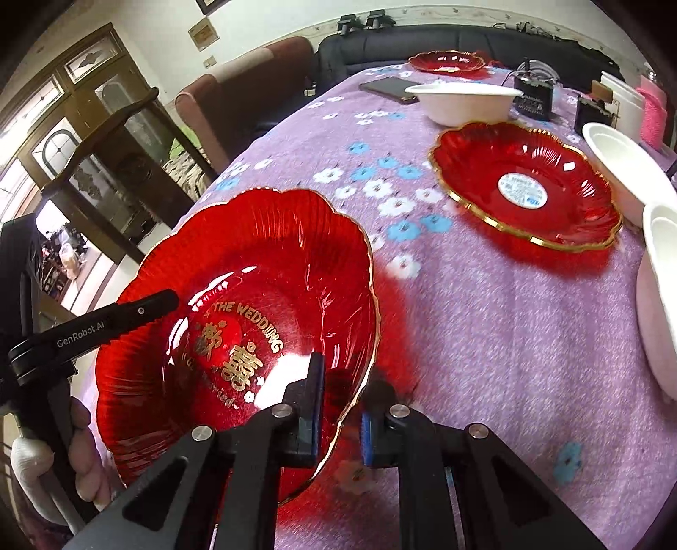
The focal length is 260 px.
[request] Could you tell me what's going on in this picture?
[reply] A black gripper is at a shiny red dish with gold lettering, over a cloth-covered table holding more dishes and bowls.
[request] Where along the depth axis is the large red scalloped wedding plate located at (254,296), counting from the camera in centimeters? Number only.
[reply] 17.8
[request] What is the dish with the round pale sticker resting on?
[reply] The purple tablecloth
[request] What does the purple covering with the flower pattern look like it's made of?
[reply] Fabric
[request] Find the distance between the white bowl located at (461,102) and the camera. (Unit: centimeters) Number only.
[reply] 16.9
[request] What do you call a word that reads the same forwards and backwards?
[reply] A palindrome
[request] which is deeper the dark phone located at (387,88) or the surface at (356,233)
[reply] dark phone located at (387,88)
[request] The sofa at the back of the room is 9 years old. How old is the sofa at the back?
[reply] The sofa is 9 years old.
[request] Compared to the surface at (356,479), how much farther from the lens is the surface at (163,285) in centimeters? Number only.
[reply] 8.5
